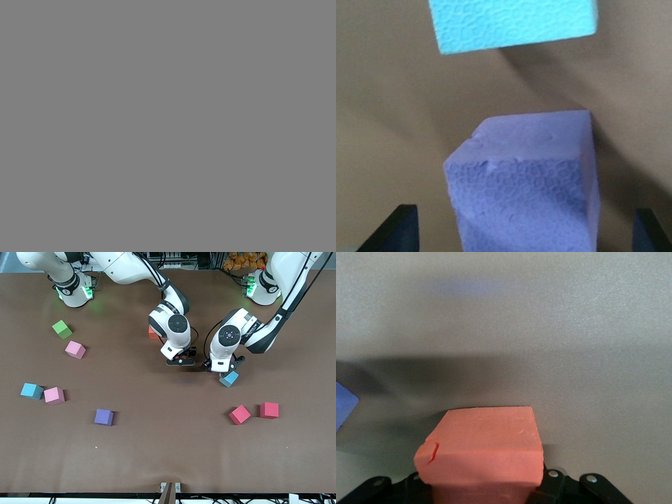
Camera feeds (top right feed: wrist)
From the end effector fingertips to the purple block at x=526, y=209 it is 1.7 centimeters.
